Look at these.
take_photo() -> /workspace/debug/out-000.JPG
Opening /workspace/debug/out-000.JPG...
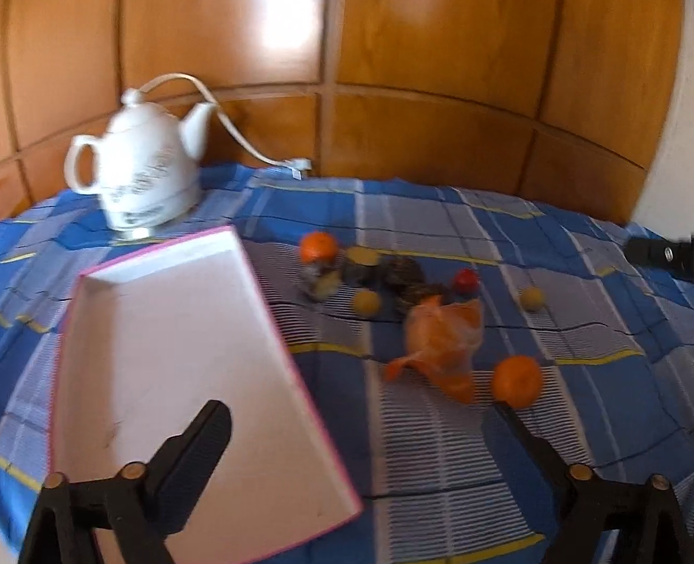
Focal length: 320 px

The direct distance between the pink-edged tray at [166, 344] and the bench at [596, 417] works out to 36.9 cm.
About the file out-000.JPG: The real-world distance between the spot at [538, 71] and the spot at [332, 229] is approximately 47.3 cm.
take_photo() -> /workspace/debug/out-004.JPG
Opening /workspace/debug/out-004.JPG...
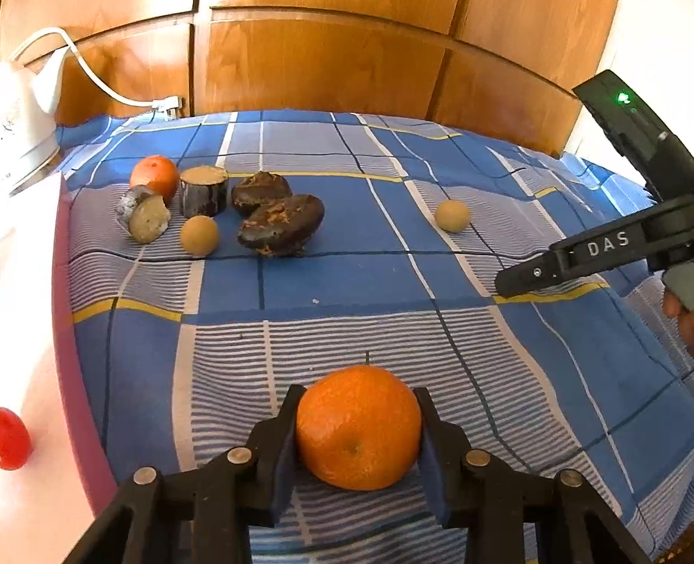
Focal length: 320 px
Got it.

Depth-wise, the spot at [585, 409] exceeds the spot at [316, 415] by 4.4 cm.
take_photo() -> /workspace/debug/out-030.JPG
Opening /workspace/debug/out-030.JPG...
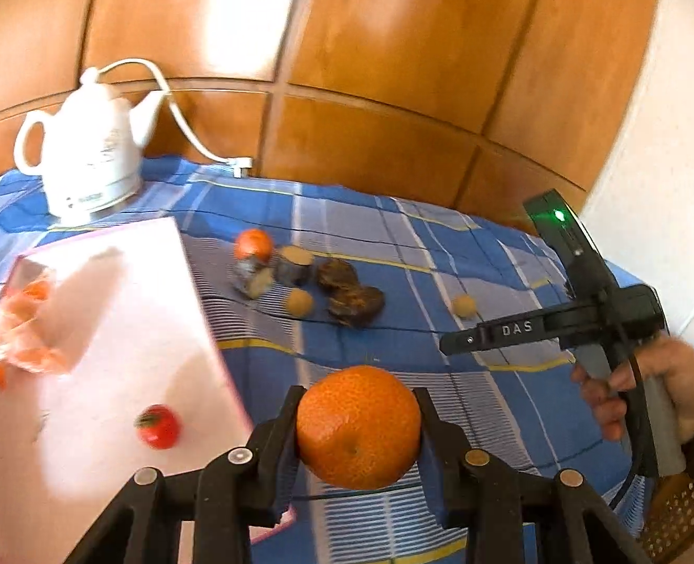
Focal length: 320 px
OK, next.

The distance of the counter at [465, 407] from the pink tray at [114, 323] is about 29.2 cm.
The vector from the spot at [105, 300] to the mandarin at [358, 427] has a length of 25.4 cm.
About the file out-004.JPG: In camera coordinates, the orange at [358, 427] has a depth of 8.6 cm.
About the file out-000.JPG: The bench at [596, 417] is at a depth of 19.5 cm.
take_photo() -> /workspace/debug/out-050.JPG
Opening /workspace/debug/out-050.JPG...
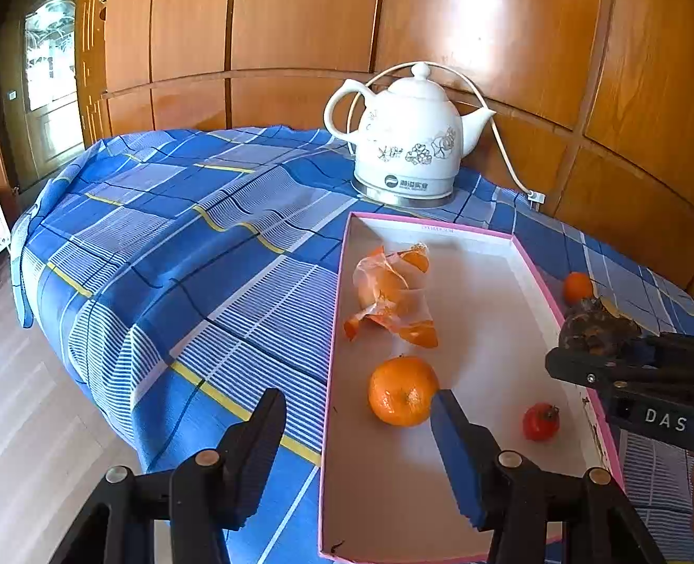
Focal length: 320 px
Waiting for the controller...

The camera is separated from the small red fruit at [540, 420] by 16.0 cm.
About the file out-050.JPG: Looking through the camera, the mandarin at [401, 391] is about 16.4 cm away.
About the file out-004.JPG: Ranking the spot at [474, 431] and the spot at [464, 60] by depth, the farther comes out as the spot at [464, 60].
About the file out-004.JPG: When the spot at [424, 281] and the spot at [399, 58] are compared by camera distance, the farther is the spot at [399, 58].
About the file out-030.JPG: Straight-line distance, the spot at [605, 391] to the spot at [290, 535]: 21.2 cm.
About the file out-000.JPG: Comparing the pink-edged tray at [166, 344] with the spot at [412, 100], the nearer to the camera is the pink-edged tray at [166, 344].
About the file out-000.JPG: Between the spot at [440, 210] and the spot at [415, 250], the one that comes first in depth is the spot at [415, 250].
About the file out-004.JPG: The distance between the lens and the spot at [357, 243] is 20.9 cm.
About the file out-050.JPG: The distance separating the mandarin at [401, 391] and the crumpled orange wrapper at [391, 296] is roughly 6.6 cm.
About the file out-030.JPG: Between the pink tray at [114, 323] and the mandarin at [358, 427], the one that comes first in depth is the mandarin.
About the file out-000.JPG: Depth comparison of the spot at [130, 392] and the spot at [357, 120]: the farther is the spot at [357, 120].
